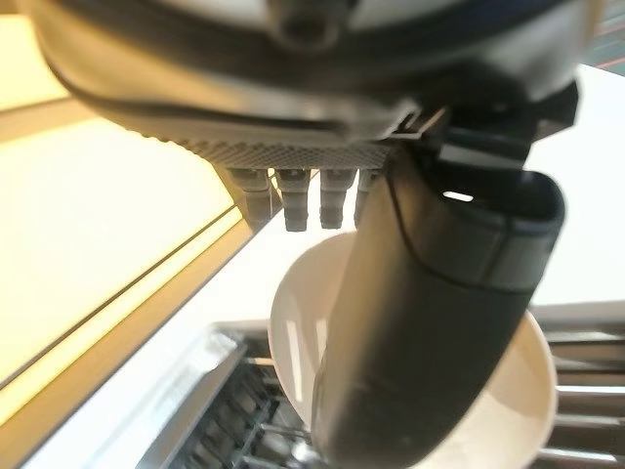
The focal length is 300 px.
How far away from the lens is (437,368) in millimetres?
65

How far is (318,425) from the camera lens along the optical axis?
10.0 centimetres

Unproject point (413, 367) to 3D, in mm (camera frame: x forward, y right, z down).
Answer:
(66, 19, 27)

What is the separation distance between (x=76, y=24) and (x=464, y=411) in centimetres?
10.3

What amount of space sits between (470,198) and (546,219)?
0.042 feet

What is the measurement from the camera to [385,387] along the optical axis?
71mm

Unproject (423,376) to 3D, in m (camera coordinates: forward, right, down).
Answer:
(0.066, 0.022, 0.029)

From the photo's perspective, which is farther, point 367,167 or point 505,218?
point 367,167

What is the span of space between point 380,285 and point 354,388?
31mm

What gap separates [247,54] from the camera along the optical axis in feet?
0.142

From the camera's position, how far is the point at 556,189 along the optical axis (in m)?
0.056

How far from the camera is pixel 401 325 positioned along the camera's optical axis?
0.202 feet

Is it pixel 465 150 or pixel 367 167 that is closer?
pixel 465 150

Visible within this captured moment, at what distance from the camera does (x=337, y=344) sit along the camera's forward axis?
0.087 m

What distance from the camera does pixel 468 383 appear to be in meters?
0.067

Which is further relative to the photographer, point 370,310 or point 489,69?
point 370,310

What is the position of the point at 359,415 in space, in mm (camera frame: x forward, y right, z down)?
(80, 9, 45)

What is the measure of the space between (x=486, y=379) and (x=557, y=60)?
0.204ft

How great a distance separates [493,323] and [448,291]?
0.012m

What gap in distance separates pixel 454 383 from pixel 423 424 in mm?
17

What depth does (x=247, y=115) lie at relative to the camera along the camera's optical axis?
5.3 cm
